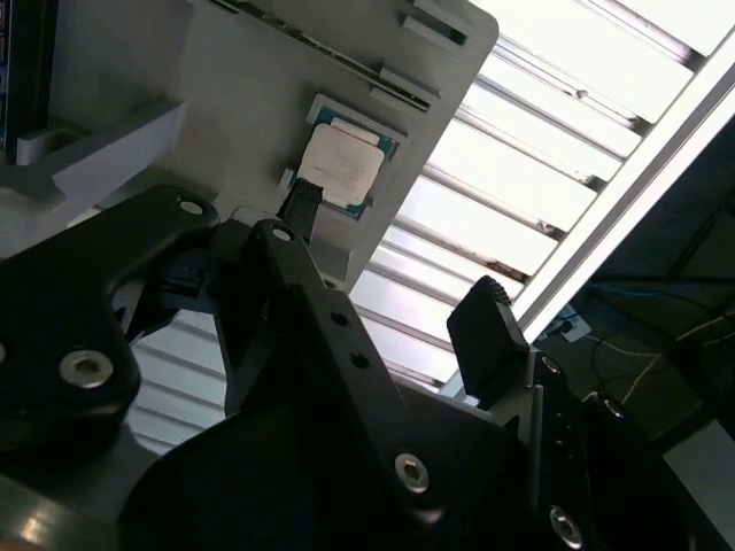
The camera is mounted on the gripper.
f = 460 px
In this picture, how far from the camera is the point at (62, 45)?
25.0 cm, roughly.

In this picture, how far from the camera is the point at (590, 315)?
128.3 cm, roughly.

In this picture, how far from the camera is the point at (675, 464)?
152.8 cm, roughly.

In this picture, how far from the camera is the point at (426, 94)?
23.5 cm, roughly.

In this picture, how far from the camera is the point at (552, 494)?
7.4 cm, roughly.

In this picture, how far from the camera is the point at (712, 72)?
24.7 cm, roughly.

